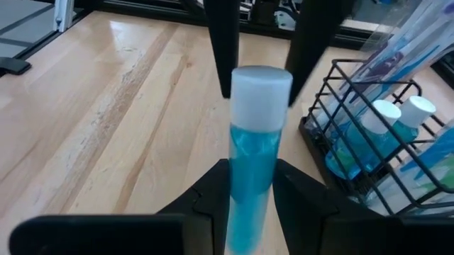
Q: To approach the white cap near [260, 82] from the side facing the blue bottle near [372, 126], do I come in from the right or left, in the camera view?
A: Right.
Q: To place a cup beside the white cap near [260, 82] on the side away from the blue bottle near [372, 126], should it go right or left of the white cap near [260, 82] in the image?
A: Left.
